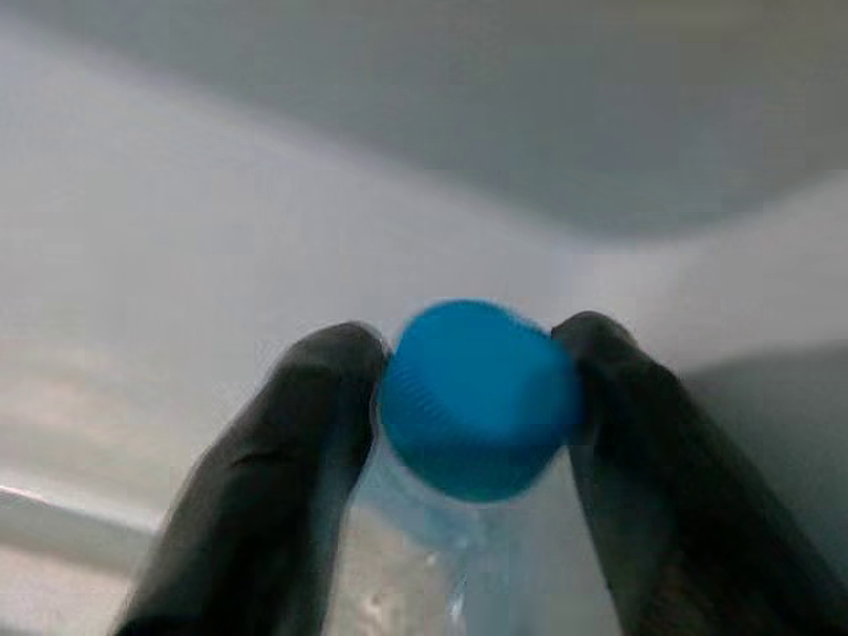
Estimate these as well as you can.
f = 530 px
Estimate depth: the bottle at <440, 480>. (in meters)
0.083 meters.
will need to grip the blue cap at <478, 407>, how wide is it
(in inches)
1.2 inches.
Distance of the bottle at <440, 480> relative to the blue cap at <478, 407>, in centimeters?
1.4 centimeters.
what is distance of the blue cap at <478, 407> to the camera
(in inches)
3.1 inches.
